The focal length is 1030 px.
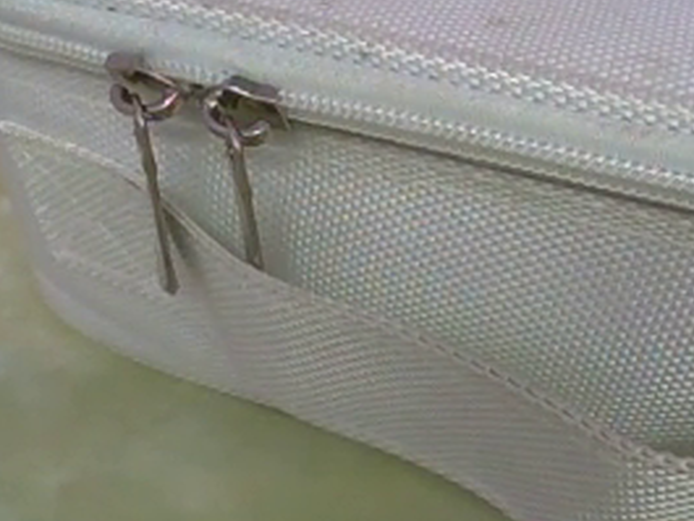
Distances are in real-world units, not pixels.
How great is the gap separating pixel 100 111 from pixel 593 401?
8.8 centimetres

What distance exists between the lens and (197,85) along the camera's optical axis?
0.149 m

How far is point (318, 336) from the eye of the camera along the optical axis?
0.525 feet

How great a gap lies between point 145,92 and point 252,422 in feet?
0.265

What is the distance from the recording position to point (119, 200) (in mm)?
179

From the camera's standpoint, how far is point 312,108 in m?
0.142

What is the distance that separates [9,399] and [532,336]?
4.79 inches

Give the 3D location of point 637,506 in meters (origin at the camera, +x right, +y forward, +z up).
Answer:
(0.040, 0.138, -0.034)

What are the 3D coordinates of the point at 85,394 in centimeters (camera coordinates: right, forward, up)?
(-5.6, 21.7, -2.8)

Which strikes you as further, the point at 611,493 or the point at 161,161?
the point at 161,161

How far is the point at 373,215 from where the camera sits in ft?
0.487

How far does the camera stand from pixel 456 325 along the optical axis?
0.154 m

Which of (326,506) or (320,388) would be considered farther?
(326,506)

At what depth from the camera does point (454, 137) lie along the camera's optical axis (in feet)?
0.446

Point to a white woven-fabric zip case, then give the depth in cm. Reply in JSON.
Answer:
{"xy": [616, 58], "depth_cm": 13.6}

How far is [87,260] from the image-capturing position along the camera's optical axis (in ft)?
0.662

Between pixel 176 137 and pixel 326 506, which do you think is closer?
pixel 176 137

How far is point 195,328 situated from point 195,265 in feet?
0.094
